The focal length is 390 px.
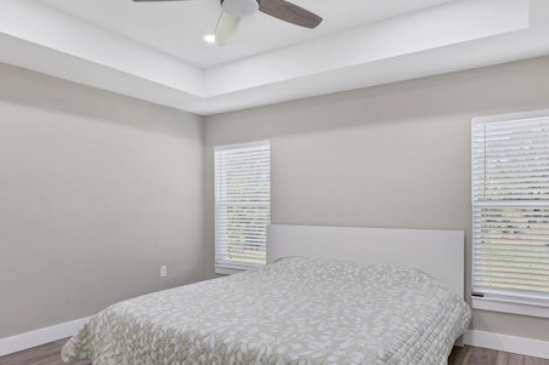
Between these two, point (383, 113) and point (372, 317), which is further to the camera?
point (383, 113)

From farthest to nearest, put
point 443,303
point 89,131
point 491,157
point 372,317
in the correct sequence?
1. point 89,131
2. point 491,157
3. point 443,303
4. point 372,317

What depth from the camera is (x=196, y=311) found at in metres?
2.44

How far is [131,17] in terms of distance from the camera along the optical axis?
3175mm

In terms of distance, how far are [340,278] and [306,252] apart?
0.79 meters

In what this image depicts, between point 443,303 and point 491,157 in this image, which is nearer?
point 443,303

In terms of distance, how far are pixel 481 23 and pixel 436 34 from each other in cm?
30

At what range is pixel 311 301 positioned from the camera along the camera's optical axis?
2.69m

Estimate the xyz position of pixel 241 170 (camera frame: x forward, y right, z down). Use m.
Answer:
(4.87, -0.42, -0.15)

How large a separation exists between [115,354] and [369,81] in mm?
3118

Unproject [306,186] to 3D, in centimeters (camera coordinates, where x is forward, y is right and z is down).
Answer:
(430, 36, 5)

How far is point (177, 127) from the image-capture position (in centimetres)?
482

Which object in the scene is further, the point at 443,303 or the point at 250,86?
the point at 250,86

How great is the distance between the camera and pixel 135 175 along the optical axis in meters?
4.28

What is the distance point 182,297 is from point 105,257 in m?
1.61

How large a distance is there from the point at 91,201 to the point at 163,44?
1681 millimetres

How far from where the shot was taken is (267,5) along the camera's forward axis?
7.99 feet

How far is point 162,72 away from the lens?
387 cm

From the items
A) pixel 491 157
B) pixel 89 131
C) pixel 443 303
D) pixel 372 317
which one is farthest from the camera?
pixel 89 131

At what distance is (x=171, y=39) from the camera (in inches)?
141

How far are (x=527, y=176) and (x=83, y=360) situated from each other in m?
3.80

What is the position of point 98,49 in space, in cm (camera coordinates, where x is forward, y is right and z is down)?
(333, -147, -112)

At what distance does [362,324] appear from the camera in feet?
7.12
